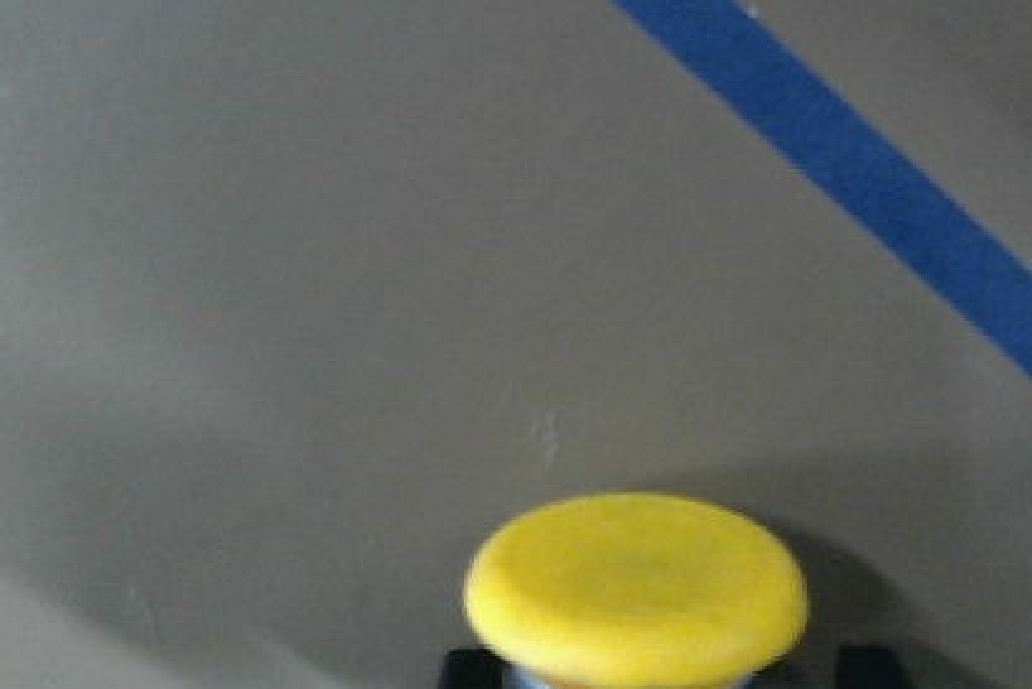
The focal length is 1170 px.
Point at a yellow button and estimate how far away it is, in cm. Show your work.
Pixel: (632, 601)
Opposite edges: (465, 599), (806, 599)
Span in pixels = 806 - 465 = 341 px
Actual span ≈ 3.9 cm
Depth = focal length · actual span / span in pixels = 1170 · 3.9 / 341 = 13.4 cm
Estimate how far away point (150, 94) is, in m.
0.145
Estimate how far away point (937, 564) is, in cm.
15.9
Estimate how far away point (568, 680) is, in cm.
12.7
